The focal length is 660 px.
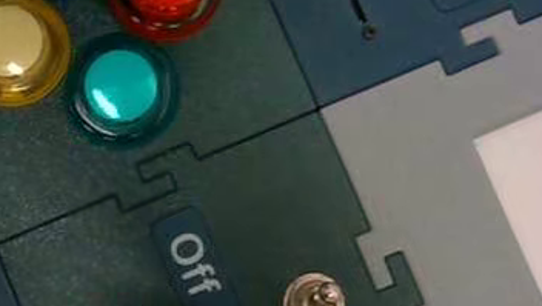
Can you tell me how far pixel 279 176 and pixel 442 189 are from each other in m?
0.046

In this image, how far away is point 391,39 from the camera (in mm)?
200

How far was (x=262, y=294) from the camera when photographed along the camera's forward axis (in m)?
0.183

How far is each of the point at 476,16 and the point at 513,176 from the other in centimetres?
4.6

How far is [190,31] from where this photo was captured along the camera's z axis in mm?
188

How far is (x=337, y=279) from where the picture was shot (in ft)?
0.615

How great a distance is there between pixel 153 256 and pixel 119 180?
23 millimetres

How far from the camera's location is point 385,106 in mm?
197

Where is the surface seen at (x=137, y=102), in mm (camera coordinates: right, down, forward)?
(-36, -14, 175)

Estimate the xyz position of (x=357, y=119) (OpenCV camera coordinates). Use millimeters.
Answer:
(23, -9, 195)

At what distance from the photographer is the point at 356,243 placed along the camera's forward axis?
0.190 metres

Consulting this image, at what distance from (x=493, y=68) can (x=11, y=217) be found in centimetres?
14.2

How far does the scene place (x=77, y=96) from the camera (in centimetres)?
17.6

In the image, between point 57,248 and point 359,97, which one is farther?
point 359,97

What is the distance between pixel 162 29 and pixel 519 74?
0.331 feet

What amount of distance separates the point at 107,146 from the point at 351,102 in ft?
0.228

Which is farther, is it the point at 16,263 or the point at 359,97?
the point at 359,97

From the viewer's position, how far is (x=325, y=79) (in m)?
0.194

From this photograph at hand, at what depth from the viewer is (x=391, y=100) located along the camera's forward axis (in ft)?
0.647

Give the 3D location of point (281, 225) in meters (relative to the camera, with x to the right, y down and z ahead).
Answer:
(0.002, 0.020, 0.186)
